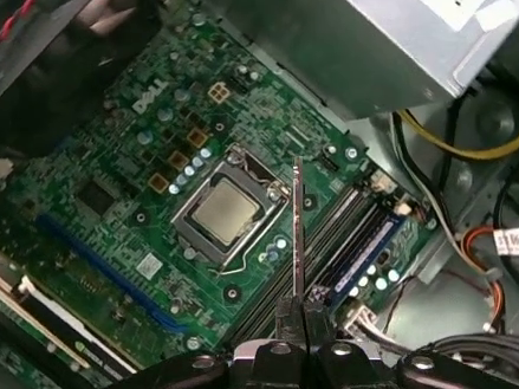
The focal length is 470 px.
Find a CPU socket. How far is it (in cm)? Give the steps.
Location: (241, 199)
Opposite edges: (198, 251), (266, 168)
Size in pixels = √((266 − 198)² + (251 − 168)²) = 107 px
True size ≈ 6.7 cm
Distance = focal length × true size ÷ size in pixels = 470 × 6.7 ÷ 107 = 29.4 cm
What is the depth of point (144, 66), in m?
0.298
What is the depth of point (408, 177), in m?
0.319
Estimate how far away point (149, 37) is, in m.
0.244
